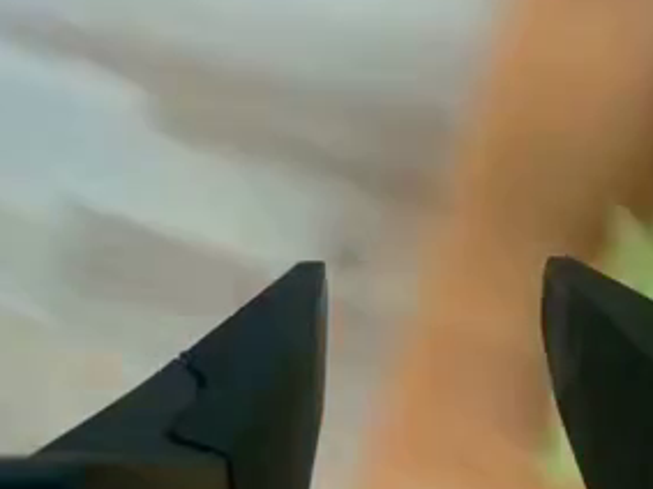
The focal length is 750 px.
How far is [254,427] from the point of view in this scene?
68 millimetres

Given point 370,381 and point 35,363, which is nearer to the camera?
point 370,381

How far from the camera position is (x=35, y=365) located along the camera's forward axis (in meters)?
0.256

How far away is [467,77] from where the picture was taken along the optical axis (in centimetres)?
19.8

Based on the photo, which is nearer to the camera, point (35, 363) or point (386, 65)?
point (386, 65)

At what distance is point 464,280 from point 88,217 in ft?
0.382

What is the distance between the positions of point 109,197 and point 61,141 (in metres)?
0.022

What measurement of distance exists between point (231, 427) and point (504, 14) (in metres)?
0.157

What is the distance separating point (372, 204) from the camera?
8.42 inches

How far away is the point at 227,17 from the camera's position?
210 mm

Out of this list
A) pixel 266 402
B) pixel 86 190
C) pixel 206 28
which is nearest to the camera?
pixel 266 402

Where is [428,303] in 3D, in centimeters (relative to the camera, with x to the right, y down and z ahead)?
(2.9, 1.6, 21.7)

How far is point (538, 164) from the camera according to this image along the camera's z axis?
199 millimetres

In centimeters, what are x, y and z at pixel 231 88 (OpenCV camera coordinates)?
(-2.7, -4.5, 21.5)

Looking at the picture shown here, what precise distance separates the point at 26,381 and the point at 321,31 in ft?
0.497

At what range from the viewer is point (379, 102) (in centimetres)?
20.6

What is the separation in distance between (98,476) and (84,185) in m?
0.208

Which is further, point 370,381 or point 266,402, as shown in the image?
point 370,381

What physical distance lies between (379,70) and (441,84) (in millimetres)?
18

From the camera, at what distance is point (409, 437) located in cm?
22.9

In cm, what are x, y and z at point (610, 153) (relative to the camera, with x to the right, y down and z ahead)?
(7.5, -2.4, 19.3)

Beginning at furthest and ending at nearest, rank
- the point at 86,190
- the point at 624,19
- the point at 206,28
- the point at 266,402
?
the point at 86,190 > the point at 206,28 > the point at 624,19 > the point at 266,402

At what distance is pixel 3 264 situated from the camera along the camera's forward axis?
24.9cm
